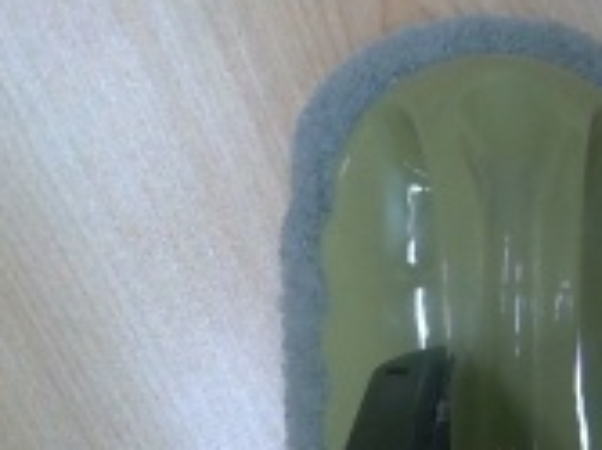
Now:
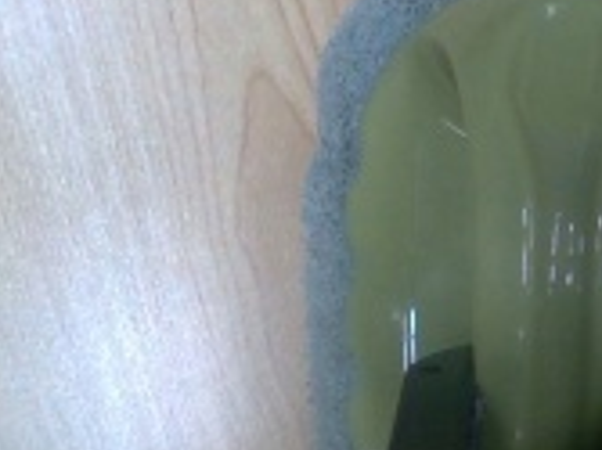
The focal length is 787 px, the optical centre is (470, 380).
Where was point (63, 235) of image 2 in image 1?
[236, 186]
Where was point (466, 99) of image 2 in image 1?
moved
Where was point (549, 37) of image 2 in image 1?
moved
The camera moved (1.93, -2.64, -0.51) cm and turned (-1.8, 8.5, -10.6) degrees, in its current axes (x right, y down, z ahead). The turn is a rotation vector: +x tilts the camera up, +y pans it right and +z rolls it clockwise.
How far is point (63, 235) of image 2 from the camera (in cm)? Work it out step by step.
Same point in image 1: (236, 186)
Lens distortion: small
With the camera's turn undone = (236, 186) rotated by (1.8, -8.5, 10.6) degrees = (146, 95)
Disparity in y = 95 - 235 = -140 px
Pixels from centre = 95 - 380 = -285 px
Depth = (focal length × move down - pixels from centre × move ahead) / disparity = (787 × (-2.64) - (-285) × (-0.51)) / (-140) = (-2077.68 - 145.35) / (-140) = -2223.03 / (-140) = 15.9 cm
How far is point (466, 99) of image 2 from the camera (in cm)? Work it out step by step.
Same point in image 1: it moved, so can't triangulate
Depth ≈ 9.1 cm
